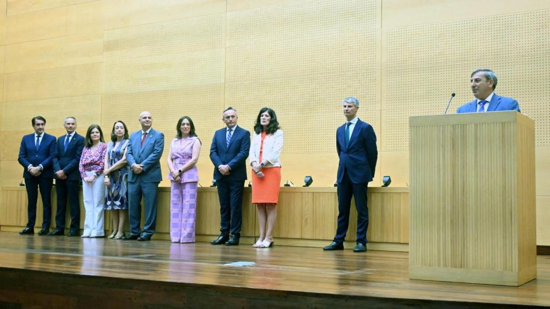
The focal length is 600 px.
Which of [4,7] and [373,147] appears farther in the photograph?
[4,7]

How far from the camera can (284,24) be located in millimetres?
7523

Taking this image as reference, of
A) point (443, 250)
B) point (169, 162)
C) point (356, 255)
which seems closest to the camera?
point (443, 250)

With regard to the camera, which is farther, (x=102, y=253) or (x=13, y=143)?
(x=13, y=143)

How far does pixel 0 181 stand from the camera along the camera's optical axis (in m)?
9.32

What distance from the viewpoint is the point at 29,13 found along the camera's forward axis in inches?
370

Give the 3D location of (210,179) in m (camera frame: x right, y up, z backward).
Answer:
(-0.83, -0.33, -7.84)

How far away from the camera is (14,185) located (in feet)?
29.8

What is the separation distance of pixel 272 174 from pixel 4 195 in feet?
14.7

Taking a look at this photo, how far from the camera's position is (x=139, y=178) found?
6.94 m

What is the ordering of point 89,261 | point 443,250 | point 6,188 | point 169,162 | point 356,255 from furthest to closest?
point 6,188
point 169,162
point 356,255
point 89,261
point 443,250

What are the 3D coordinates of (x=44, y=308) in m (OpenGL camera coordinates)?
(-1.32, -0.88, -3.47)

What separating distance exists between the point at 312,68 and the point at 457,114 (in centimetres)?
417

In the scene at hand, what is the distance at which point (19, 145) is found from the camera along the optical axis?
30.0 feet

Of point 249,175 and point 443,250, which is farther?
point 249,175

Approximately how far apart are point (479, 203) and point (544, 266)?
1.70 m

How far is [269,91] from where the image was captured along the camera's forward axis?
24.7 feet

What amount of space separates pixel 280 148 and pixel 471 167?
303 centimetres

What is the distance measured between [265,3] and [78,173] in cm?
319

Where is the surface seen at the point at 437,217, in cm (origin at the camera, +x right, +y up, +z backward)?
(88, -34, -326)

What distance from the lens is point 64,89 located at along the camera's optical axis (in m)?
8.95

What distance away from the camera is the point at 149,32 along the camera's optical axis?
839 centimetres

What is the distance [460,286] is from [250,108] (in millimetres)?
4957
